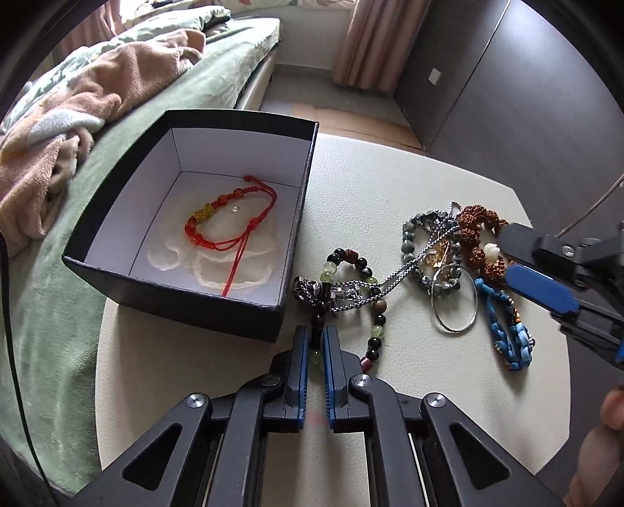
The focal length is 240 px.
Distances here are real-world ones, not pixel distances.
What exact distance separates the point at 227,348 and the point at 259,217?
79 millimetres

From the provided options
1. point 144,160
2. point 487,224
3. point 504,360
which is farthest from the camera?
point 487,224

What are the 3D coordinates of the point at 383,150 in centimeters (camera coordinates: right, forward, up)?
(7.2, 21.8, 12.4)

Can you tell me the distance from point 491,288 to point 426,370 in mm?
99

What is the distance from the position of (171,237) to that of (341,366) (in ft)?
0.406

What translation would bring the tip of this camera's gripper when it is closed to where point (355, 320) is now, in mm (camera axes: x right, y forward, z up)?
(25, 8, 5)

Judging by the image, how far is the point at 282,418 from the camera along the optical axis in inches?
2.62

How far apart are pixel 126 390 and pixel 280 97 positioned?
140.3cm

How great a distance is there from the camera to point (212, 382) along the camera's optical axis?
108 millimetres

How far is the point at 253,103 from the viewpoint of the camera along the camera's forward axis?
651 millimetres

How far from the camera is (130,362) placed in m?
0.100

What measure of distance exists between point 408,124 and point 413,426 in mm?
1516

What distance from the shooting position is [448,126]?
0.814 meters

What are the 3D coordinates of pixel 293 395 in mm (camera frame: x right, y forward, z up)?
(-7, 75, -43)

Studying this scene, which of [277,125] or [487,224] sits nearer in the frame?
[277,125]

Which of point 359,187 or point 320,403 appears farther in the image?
point 359,187

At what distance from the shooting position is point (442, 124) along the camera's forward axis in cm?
85.2

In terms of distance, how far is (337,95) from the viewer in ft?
3.799

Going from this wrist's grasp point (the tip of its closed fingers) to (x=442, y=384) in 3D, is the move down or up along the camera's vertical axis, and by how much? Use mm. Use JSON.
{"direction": "down", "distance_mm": 39}

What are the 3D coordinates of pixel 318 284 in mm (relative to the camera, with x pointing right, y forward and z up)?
(2, 135, -7)

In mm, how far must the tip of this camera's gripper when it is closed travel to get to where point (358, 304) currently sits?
32

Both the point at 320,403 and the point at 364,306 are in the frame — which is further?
the point at 364,306

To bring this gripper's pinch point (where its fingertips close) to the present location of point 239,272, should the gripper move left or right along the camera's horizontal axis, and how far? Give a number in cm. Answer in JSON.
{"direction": "left", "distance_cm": 4.1}

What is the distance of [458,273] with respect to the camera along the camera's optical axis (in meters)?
0.157

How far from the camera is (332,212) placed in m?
0.170

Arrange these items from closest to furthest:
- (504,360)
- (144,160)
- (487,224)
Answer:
(144,160) → (504,360) → (487,224)

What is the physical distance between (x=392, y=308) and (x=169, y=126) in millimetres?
192
